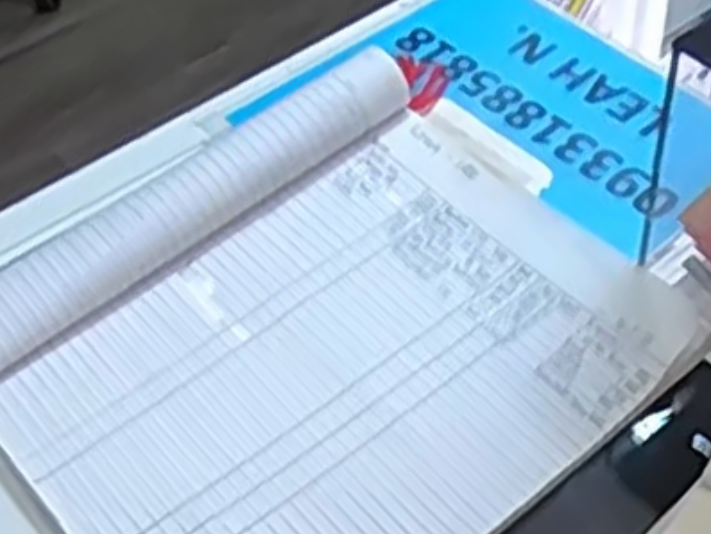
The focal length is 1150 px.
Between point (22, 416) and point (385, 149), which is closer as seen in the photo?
point (22, 416)

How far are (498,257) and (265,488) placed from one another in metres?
0.149

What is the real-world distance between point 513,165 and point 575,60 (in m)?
0.086

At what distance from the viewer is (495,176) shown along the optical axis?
21.16 inches

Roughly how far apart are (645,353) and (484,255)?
0.283 ft

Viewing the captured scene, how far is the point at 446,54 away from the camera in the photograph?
0.620 metres

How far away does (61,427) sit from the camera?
467mm

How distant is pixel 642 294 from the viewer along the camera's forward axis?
477 mm

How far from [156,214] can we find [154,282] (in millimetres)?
31

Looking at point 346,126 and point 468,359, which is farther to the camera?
point 346,126

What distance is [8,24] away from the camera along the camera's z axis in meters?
2.442

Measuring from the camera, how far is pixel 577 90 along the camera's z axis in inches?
23.33

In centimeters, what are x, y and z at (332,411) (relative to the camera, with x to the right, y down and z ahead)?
(-0.9, 5.8, 46.2)

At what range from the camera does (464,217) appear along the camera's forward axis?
1.720ft

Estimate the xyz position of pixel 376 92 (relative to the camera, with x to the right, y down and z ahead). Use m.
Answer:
(0.010, -0.084, 0.554)

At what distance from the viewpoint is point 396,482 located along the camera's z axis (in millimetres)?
444

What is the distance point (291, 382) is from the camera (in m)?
0.473

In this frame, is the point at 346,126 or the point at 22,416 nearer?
the point at 22,416

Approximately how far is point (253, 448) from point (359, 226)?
0.407 ft

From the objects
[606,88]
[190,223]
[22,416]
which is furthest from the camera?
[606,88]

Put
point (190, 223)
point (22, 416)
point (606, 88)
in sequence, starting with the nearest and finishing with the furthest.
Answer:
point (22, 416) < point (190, 223) < point (606, 88)

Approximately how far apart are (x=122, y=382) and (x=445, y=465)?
139mm

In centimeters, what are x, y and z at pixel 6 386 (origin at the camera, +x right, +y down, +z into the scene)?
(-14.4, 4.9, 47.7)
